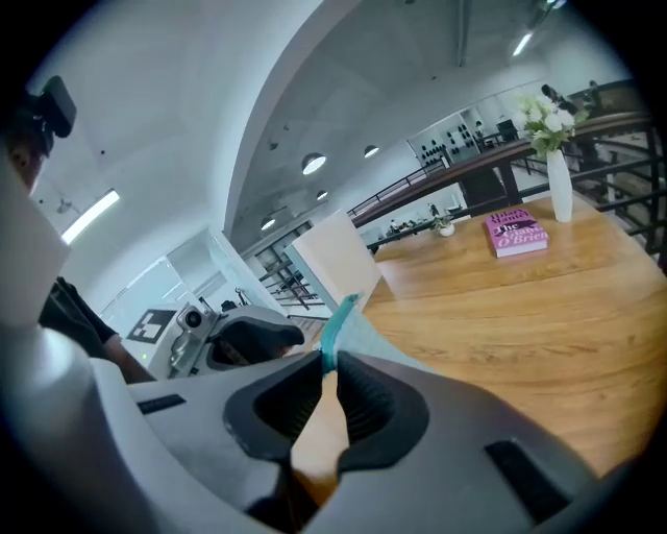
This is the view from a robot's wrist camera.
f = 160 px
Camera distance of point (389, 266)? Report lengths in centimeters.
The depth at point (389, 266) is 66.1 centimetres.
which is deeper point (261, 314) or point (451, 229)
Comparing point (451, 229) and point (261, 314), the more distant object is point (451, 229).
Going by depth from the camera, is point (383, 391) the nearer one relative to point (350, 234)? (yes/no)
yes
